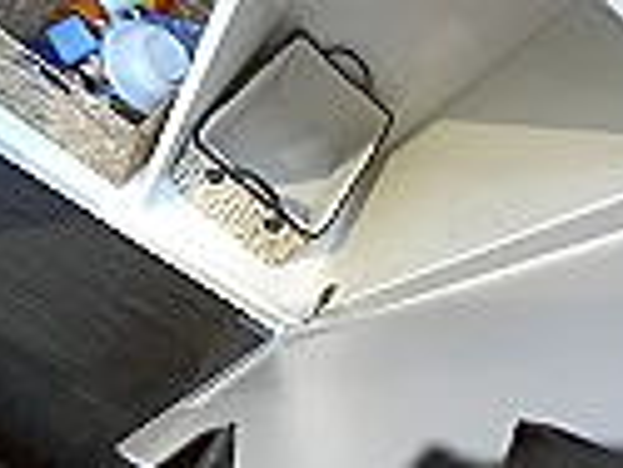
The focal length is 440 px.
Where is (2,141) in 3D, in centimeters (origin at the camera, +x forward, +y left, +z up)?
(74.7, 54.5, 16.3)

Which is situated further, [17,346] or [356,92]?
[356,92]

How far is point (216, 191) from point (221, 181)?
30 mm

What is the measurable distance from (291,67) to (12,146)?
53.5cm

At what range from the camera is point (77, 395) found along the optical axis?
0.728m

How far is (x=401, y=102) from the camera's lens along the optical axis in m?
0.902

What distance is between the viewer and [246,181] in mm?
722

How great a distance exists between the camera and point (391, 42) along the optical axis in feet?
2.682

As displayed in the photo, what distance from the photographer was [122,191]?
2.583ft

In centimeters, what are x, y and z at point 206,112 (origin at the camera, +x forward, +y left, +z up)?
(73.1, 17.7, 20.6)

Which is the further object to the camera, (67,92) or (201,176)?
(201,176)

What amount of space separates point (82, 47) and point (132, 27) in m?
0.093

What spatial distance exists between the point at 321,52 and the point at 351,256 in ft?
1.317

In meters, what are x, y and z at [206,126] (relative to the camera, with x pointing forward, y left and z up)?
(0.731, 0.177, 0.181)

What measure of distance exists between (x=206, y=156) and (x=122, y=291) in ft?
1.043

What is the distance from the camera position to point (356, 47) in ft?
2.795

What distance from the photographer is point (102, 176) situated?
0.776m

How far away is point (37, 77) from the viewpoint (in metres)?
0.621

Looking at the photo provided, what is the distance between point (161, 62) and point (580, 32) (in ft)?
2.173

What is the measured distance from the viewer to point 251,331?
35.94 inches

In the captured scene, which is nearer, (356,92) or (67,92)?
(67,92)
